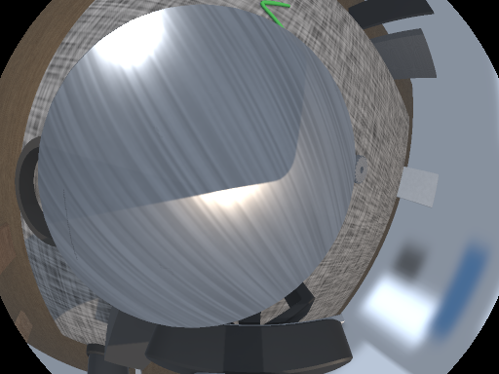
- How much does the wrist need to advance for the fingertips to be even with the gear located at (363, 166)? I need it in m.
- about 0.090 meters
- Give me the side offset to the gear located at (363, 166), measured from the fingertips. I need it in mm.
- right 179 millimeters
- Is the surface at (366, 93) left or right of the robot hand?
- right
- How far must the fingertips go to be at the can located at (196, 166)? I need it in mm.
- about 154 millimeters
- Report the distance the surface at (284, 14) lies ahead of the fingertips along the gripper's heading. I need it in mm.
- about 51 millimeters
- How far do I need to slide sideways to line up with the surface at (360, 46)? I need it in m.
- right 0.209 meters
